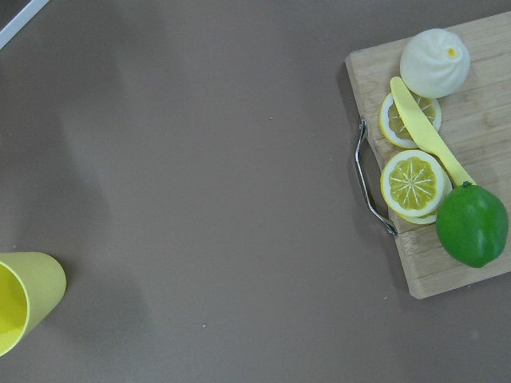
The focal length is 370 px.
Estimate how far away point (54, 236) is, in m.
0.340
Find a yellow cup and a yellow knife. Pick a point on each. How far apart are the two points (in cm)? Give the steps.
Yellow cup: pixel (33, 278), depth: about 27.8 cm
Yellow knife: pixel (416, 121), depth: about 33.4 cm
Offset in the image plane: about 33.7 cm
Depth offset = 33.4 - 27.8 = 5.6 cm
Distance = sqrt(offset in the image plane^2 + depth offset^2) = sqrt(33.7^2 + 5.6^2) = 34.2 cm
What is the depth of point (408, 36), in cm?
35.9
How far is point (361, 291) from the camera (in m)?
0.355
